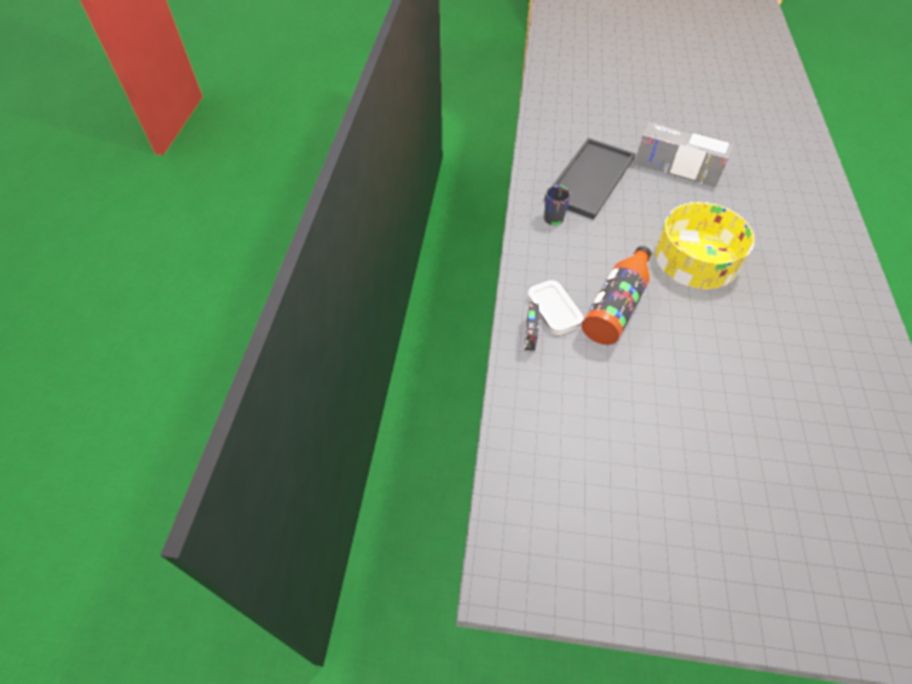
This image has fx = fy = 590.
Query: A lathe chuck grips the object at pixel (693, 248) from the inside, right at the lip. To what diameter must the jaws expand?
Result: 15 cm
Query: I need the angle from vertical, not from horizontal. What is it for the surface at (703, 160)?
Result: 1 degree
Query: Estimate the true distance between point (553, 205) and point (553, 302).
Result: 21 cm
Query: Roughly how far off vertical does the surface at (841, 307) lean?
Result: 90 degrees
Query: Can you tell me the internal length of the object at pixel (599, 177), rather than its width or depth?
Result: 21 cm
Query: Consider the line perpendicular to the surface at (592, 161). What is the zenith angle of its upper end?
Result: 0 degrees
